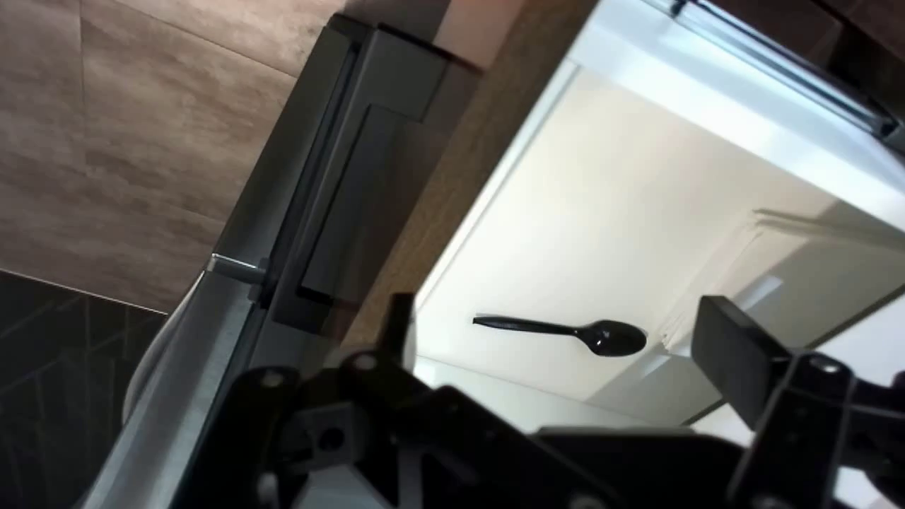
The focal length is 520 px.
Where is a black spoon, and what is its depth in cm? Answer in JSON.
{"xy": [614, 338], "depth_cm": 40.4}
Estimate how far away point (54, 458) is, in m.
2.001
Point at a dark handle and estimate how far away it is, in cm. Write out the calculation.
Position in the image: (500, 322)
Edges: (473, 319), (575, 330)
Size in the image = √((575 − 473)² + (330 − 319)²) = 103 px
Real size ≈ 8.0 cm
Depth = focal length × real size ÷ size in the image = 520 × 8.0 ÷ 103 = 40.4 cm
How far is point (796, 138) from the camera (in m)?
0.196
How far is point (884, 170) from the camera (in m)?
0.226
